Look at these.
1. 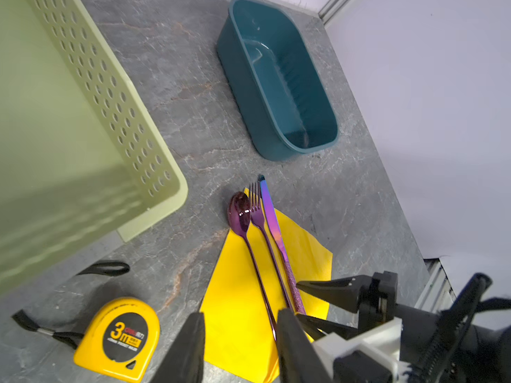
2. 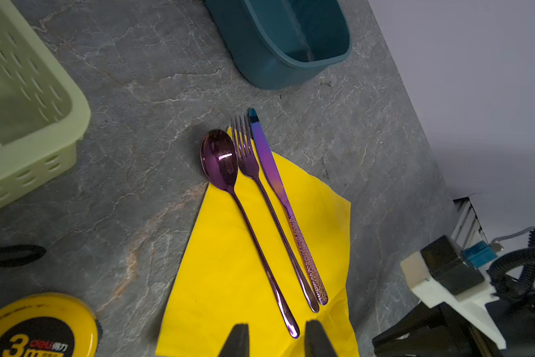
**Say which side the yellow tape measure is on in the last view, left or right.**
Left

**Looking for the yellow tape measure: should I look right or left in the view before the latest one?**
Left

